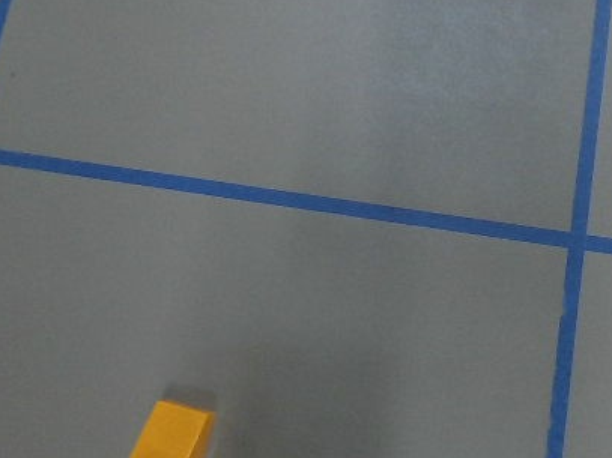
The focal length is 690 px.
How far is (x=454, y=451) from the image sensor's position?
1.303 ft

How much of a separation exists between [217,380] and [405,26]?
25.7cm

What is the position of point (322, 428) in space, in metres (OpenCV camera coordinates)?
(0.010, 0.118, 0.410)

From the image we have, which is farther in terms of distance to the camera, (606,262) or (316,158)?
(316,158)

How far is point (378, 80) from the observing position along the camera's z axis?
0.45m

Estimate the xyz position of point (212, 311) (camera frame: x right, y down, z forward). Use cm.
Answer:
(-5.7, 5.1, 43.4)

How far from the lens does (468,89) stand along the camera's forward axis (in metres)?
0.44

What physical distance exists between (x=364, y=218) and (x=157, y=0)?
8.16 inches

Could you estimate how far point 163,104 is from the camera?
18.40 inches

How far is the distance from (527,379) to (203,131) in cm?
25.5

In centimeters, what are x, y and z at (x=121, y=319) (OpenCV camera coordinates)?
(-11.3, 5.6, 44.0)

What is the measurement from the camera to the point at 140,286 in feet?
1.45

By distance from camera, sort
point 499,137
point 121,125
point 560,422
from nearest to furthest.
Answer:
point 560,422 → point 499,137 → point 121,125

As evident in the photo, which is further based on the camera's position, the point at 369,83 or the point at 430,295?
the point at 369,83

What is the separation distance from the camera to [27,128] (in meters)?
0.48

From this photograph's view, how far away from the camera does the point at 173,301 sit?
43.8 cm

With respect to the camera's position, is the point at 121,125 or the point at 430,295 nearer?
the point at 430,295

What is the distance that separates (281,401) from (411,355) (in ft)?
0.27

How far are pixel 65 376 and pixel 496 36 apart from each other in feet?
1.14

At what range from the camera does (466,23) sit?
17.80 inches

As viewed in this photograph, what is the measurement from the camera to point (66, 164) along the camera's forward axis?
0.47m

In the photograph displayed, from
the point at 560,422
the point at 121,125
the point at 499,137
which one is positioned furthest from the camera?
the point at 121,125

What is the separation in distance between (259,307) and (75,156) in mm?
157
